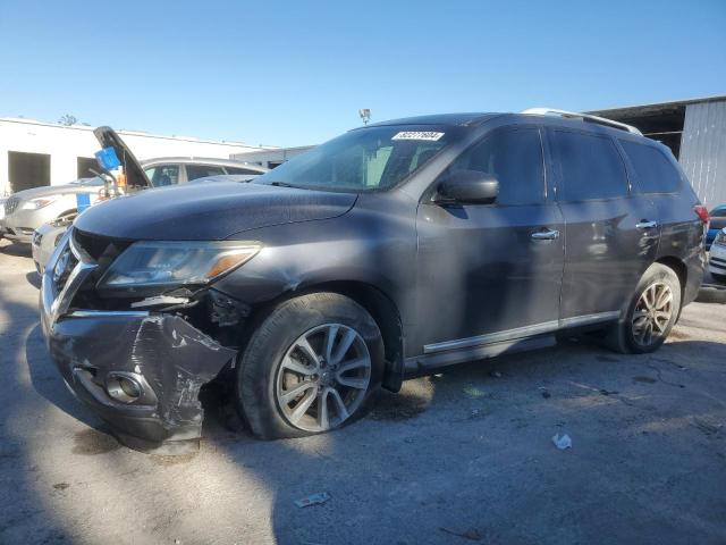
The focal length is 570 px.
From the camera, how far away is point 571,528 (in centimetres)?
228

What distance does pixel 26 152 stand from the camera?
27125mm

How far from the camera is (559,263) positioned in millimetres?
3721

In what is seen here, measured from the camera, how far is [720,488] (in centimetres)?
263

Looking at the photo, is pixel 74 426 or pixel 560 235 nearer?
pixel 74 426

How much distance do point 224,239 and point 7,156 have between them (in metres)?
28.9

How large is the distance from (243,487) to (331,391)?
2.15 feet

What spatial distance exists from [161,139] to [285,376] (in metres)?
29.0

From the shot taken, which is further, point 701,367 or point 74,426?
point 701,367

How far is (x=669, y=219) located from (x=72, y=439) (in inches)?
175

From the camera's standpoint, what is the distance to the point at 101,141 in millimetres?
7289

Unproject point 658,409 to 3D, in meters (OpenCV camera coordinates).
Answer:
(1.85, 0.85, 3.57)

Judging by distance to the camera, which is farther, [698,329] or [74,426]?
[698,329]

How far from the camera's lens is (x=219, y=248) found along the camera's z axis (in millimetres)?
2531

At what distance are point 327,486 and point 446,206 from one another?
5.32 ft

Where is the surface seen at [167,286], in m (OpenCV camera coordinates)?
(-0.84, 0.06, 2.46)

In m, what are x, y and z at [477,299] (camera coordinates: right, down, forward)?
(0.66, 0.16, 3.32)

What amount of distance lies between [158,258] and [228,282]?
32 cm

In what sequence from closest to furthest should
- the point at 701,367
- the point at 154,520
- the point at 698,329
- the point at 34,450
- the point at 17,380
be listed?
the point at 154,520
the point at 34,450
the point at 17,380
the point at 701,367
the point at 698,329

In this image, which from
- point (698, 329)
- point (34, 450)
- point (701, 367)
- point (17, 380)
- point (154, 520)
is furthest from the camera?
point (698, 329)

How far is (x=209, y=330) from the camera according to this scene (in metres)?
2.53

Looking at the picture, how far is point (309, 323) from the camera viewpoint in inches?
108

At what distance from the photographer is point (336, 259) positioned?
9.07ft
